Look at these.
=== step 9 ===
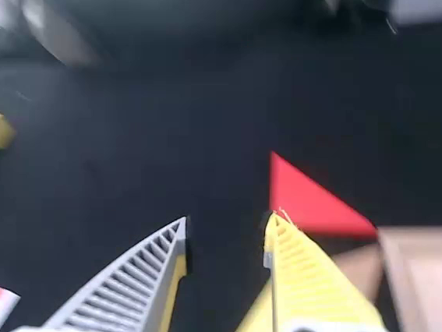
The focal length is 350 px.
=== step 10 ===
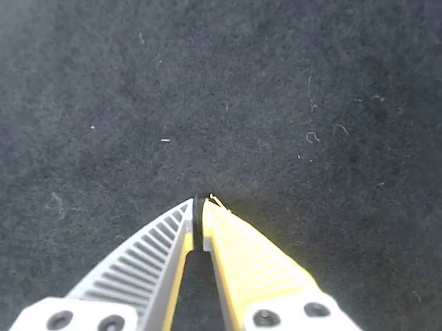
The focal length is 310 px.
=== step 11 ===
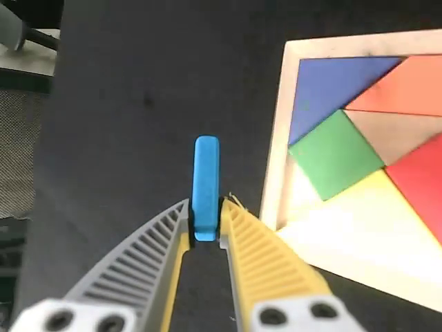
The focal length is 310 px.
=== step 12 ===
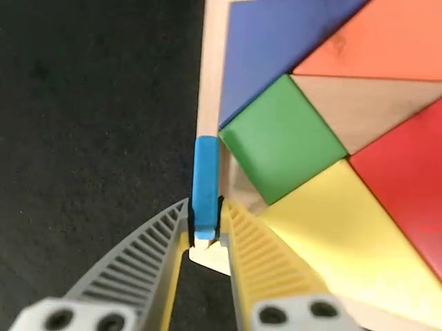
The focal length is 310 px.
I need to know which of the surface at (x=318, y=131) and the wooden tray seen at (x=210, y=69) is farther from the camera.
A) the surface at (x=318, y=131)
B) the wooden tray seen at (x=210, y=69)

B) the wooden tray seen at (x=210, y=69)

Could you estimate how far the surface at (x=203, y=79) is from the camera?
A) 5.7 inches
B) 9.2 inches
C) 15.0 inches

A) 5.7 inches

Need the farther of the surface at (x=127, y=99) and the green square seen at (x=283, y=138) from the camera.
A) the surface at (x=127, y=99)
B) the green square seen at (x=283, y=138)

A) the surface at (x=127, y=99)

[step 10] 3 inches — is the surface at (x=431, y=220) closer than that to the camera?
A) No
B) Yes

A) No

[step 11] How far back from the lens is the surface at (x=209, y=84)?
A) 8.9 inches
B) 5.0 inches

A) 8.9 inches

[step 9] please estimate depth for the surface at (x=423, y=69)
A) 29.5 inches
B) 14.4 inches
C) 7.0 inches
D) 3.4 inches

B) 14.4 inches

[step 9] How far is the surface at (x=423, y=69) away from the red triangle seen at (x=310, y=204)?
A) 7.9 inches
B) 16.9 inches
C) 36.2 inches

A) 7.9 inches

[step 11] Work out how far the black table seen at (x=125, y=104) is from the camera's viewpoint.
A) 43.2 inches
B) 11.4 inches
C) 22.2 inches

B) 11.4 inches

